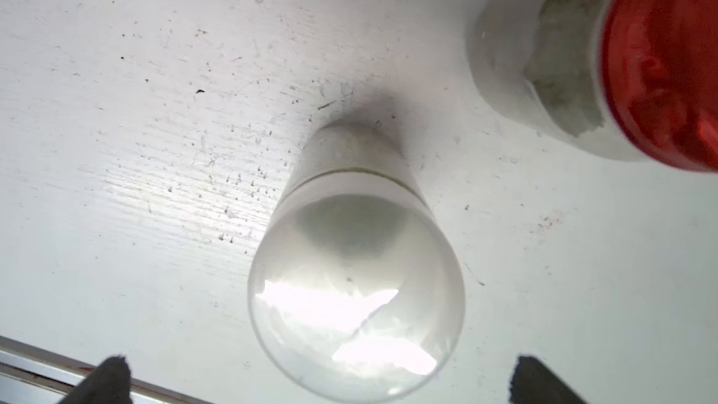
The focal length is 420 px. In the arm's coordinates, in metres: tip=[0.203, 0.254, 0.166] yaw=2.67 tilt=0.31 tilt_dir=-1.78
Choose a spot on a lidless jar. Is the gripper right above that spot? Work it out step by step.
Lidless jar: pixel (354, 289)
Where the gripper would land: (326, 319)
Error right in the picture ~ 0.008 m
Error up in the picture ~ 0.009 m
Picture right, in the arm's axes = (cos(yaw), sin(yaw)) = (cos(2.67), sin(2.67)) = (-0.891, 0.454)
Picture up, in the arm's axes = (-sin(yaw), cos(yaw)) = (-0.454, -0.891)
Move = error right * picture right + error up * picture up = 0.008 * (-0.891, 0.454) + 0.009 * (-0.454, -0.891) = (-0.011, -0.004) m
Goal = tip + move = (0.203, 0.254) + (-0.011, -0.004) = (0.192, 0.250) m
Distance to move = sqrt((-0.011)**2 + (-0.004)**2) = 0.012 m
Lined up (within 0.02 m)? 0.012 < 0.02, so yes
